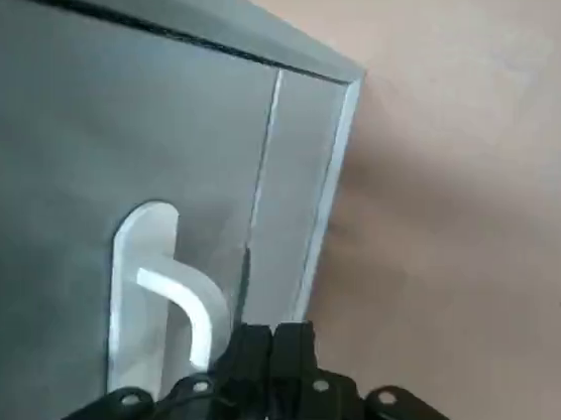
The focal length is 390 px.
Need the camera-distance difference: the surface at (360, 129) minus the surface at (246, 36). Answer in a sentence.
The surface at (360, 129) sits 205 millimeters further back.
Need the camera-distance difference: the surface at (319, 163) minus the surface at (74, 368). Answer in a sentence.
The surface at (319, 163) sits 203 millimeters further back.
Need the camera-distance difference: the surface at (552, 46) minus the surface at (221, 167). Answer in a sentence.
The surface at (552, 46) sits 111 millimeters further back.
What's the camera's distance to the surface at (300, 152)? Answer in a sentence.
Its depth is about 269 millimeters.
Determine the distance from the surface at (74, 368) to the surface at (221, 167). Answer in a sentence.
I get 93 millimeters.
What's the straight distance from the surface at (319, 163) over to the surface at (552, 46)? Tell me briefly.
Somewhere around 195 millimeters.
